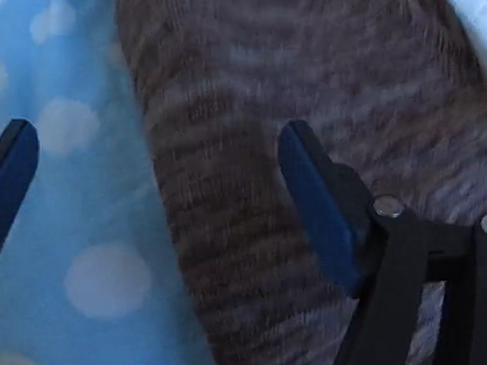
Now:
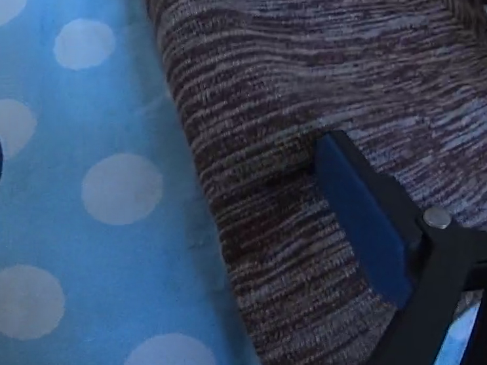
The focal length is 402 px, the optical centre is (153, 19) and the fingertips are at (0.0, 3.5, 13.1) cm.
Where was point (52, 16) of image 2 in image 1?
[34, 92]
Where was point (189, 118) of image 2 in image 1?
[173, 216]
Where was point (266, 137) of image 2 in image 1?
[250, 244]
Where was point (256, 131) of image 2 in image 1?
[241, 235]
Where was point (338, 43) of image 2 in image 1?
[326, 126]
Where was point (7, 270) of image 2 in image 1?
out of view
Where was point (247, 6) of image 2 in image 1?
[233, 85]
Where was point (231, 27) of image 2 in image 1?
[215, 114]
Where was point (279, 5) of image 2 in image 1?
[266, 84]
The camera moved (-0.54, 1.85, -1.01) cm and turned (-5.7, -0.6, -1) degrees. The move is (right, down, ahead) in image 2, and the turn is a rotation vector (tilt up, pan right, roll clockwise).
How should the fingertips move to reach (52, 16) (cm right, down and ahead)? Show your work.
Same point in image 1: (34, 92)
Lens distortion: too large to triangulate
Depth: about 20.0 cm
Right of the camera = (x - centre x) * depth / focal length = (52 - 153) * 20.0 / 402 = -5.0 cm
Down from the camera = (y - centre y) * depth / focal length = (16 - 19) * 20.0 / 402 = -0.1 cm
Offset = (right, down, depth) - fingertips = (-5.0, -0.1, 20.0) - (0.0, 3.5, 13.1) = (-5.0, -3.6, 6.9) cm
If I closed now, would that point be between the fingertips? no
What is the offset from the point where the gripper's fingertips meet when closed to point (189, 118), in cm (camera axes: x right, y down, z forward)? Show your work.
Same point in image 1: (173, 216)
Lens distortion: too large to triangulate
Depth: about 13.7 cm
Right of the camera = (x - centre x) * depth / focal length = (189 - 153) * 13.7 / 402 = 1.2 cm
Down from the camera = (y - centre y) * depth / focal length = (118 - 19) * 13.7 / 402 = 3.4 cm
Offset = (right, down, depth) - fingertips = (1.2, 3.4, 13.7) - (0.0, 3.5, 13.1) = (1.2, -0.1, 0.6) cm
If I closed now, would that point be between the fingertips? maybe
